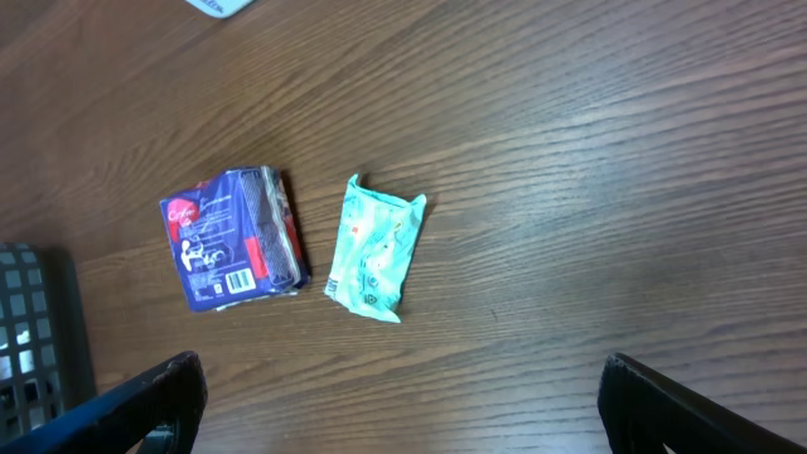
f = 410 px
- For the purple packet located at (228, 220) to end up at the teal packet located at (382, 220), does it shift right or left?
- Right.
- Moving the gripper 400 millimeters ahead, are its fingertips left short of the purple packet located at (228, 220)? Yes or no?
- No.
